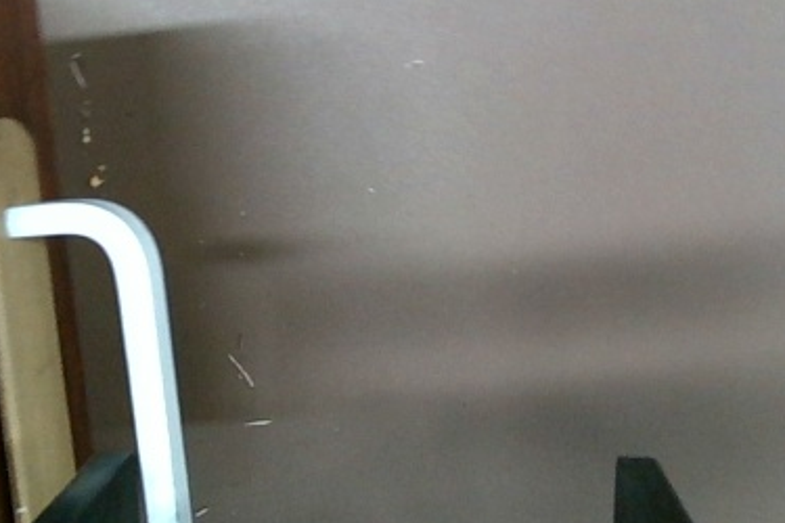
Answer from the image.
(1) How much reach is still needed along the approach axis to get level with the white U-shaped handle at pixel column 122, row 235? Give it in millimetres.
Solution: approx. 10 mm
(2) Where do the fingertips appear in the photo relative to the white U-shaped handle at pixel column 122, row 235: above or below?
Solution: below
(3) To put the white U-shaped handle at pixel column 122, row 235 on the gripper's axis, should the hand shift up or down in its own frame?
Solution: up
